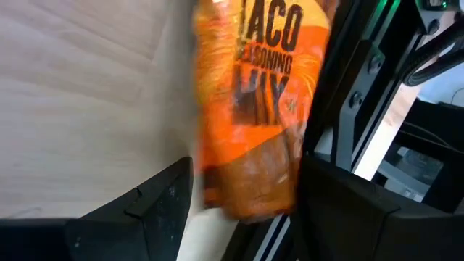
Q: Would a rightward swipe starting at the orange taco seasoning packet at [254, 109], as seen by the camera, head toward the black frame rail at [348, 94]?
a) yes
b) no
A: a) yes
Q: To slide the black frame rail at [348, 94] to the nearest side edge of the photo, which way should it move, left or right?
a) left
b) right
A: b) right
